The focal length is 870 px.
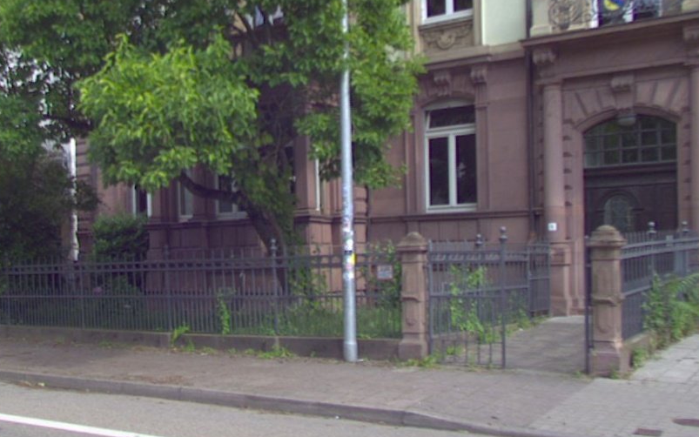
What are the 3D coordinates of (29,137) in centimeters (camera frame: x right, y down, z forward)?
(-513, -127, 1343)

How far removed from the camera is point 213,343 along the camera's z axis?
526 inches

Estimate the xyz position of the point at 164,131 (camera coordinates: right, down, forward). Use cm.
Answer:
(-230, -105, 1062)

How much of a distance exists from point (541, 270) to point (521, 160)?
2183mm

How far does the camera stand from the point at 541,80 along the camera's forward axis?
16.7 meters

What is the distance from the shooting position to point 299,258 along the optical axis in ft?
49.5

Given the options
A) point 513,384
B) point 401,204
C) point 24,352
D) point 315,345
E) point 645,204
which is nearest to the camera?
point 513,384

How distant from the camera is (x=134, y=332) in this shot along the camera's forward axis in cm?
1584

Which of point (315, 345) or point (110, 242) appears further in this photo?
point (110, 242)

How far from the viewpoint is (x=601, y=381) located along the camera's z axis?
34.0 ft

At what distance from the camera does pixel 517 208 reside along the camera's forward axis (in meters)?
17.3

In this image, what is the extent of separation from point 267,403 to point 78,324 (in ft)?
31.7

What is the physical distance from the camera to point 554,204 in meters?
16.5

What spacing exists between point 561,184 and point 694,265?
2.87 m

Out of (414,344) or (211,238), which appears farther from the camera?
(211,238)

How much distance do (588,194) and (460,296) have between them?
493cm

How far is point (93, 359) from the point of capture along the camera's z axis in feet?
45.5

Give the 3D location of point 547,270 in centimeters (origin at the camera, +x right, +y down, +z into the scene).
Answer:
(352, 92, 1635)

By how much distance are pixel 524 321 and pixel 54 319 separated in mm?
9913

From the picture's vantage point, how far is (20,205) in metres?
16.2

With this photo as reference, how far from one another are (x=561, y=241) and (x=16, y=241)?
34.2 feet

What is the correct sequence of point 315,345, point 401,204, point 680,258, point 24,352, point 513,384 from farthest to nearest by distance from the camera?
point 401,204 → point 24,352 → point 680,258 → point 315,345 → point 513,384

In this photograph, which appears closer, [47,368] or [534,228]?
[47,368]
